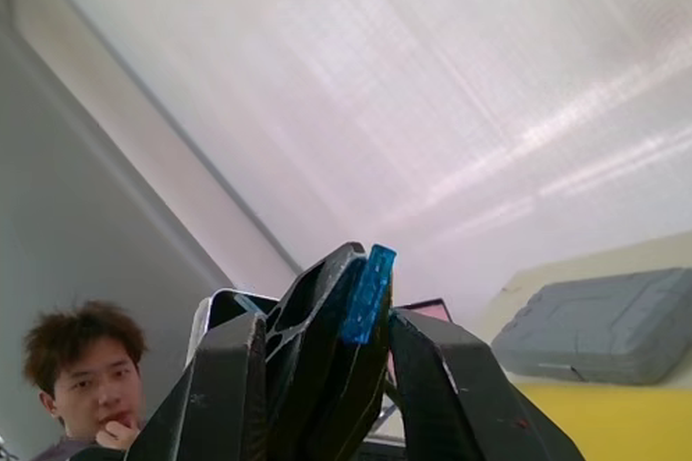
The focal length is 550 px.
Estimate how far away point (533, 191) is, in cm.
88.7
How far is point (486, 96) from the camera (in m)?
0.828
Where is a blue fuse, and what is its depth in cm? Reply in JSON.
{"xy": [368, 294], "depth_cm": 9.5}
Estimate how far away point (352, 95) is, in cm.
100.5
